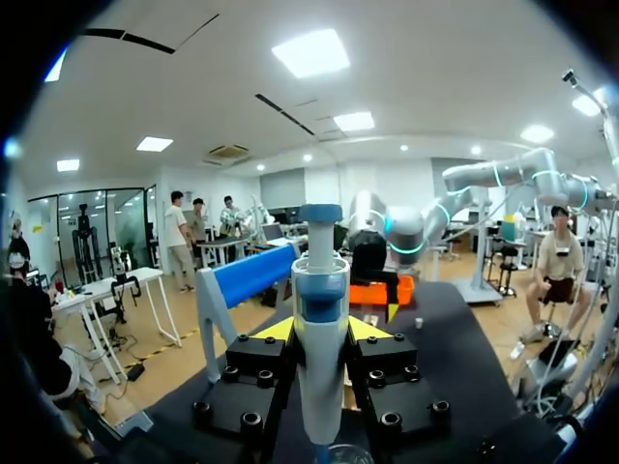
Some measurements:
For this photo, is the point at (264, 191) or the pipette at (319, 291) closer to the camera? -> The pipette at (319, 291)
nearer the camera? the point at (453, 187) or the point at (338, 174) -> The point at (453, 187)
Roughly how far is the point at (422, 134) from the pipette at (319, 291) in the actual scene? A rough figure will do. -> 431 cm
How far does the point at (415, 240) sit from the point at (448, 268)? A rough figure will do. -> 358 cm
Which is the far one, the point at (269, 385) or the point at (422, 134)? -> The point at (422, 134)
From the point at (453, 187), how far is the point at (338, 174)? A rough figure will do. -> 524 cm
